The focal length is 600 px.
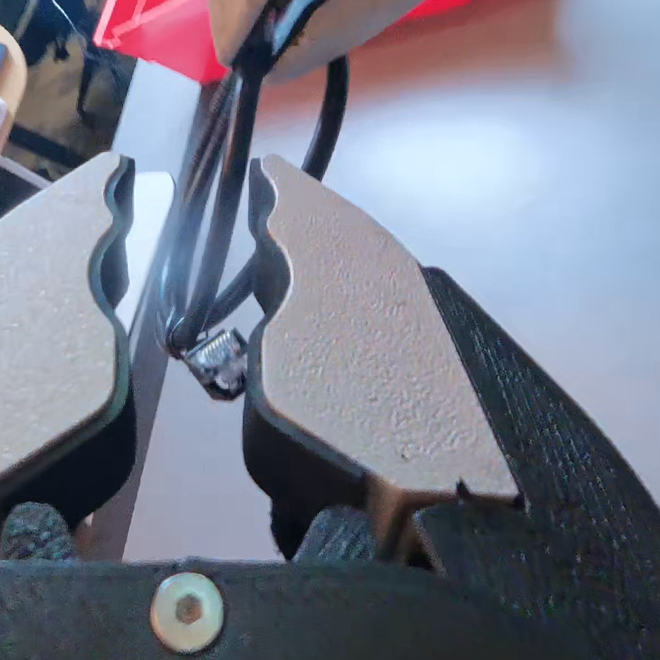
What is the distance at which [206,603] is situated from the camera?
0.056 metres

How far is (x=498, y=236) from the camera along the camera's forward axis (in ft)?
0.969

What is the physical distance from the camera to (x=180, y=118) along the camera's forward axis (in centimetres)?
51.0

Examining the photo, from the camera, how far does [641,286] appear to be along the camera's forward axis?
257mm

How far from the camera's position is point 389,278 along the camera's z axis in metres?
0.096

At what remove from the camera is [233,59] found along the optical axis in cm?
13.5

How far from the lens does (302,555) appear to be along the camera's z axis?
0.064 m

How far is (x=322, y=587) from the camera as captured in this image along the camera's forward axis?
59 mm
